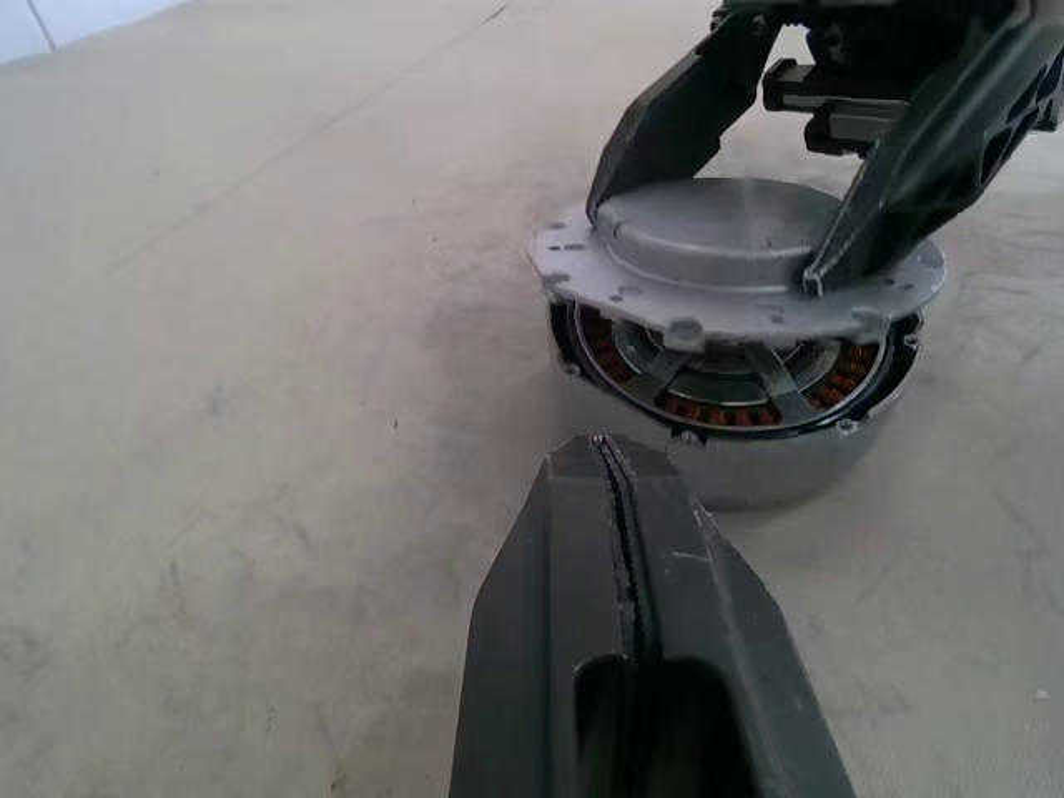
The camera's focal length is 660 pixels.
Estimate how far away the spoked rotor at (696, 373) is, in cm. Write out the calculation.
Actual size ≈ 5.8 cm
Endpoints: (582, 362), (868, 391)
Apparent size = √((868 − 582)² + (391 − 362)²) = 287 px
Distance from the camera = focal length × actual size ÷ apparent size = 660 × 5.8 ÷ 287 = 13.3 cm
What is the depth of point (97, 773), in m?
0.104
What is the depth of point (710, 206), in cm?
14.5
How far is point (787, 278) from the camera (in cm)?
12.4
